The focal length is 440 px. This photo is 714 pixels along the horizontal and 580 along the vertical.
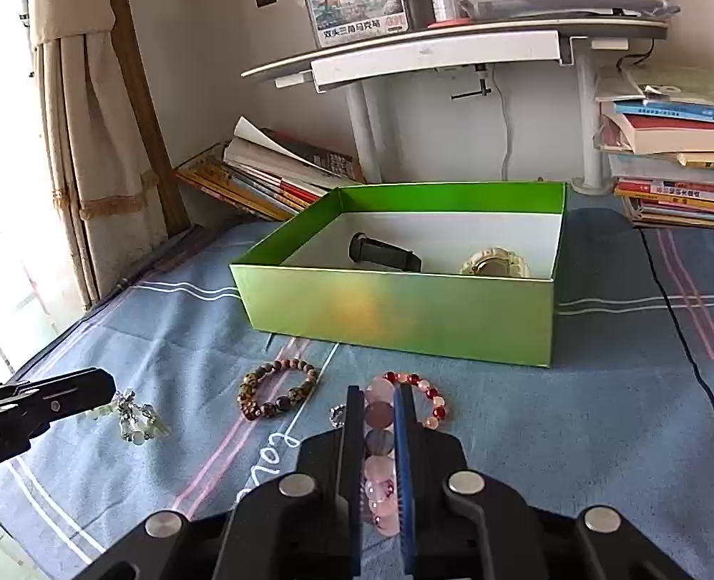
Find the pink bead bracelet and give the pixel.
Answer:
[380,465]

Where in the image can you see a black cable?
(710, 395)

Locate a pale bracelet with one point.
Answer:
(492, 262)

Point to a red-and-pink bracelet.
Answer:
(422,385)

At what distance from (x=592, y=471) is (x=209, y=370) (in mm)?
316

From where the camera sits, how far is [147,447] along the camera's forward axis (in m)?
0.302

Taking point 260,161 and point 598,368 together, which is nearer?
point 598,368

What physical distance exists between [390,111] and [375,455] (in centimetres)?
66.1

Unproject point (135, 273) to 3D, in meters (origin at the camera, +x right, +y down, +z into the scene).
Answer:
(-0.339, -0.024, 0.614)

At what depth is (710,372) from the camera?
0.233m

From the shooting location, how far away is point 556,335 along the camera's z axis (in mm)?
320

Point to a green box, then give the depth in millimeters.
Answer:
(401, 315), 326 millimeters

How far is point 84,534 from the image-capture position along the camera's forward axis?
0.231 metres

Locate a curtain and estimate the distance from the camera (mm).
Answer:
(79, 74), 454 mm

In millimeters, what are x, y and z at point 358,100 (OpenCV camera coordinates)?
(0, -287, 626)

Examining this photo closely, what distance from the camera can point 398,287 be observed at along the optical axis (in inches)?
12.29

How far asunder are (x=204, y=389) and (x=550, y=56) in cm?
42.2

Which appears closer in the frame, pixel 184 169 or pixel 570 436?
pixel 570 436

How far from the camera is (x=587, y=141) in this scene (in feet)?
1.762

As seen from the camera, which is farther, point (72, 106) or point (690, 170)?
point (72, 106)

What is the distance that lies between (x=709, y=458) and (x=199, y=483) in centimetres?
32.4

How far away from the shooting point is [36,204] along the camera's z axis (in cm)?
56.6

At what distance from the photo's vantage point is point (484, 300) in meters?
0.285
